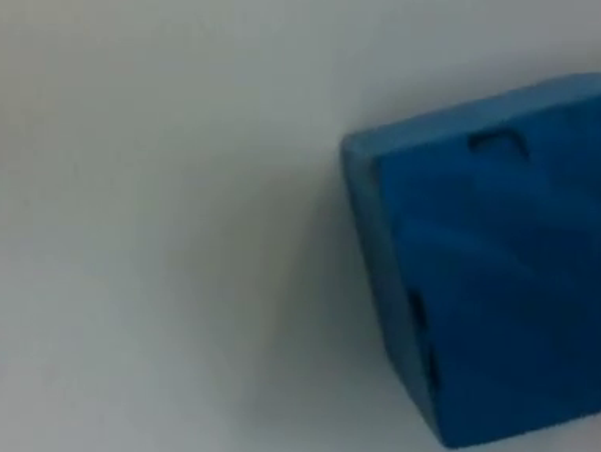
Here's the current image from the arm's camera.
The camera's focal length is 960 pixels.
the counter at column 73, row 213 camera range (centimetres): 18.6
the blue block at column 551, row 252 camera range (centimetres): 14.2
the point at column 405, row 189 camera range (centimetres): 14.0
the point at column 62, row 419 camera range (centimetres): 19.1
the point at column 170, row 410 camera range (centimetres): 19.3
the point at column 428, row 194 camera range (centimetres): 14.0
